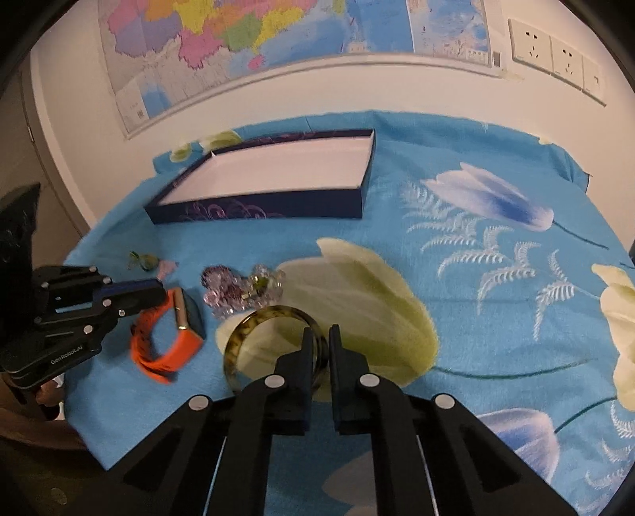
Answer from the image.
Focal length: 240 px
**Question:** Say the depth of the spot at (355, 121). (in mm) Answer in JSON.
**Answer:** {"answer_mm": 350}

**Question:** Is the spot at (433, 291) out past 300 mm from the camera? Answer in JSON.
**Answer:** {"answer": false}

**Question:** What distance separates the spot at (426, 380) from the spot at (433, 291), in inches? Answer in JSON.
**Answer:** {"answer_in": 2.3}

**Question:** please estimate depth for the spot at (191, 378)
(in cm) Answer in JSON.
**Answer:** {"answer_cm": 13.1}

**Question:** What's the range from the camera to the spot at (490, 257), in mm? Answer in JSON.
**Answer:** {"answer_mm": 153}

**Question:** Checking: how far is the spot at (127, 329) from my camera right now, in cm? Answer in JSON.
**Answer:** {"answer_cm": 16.7}

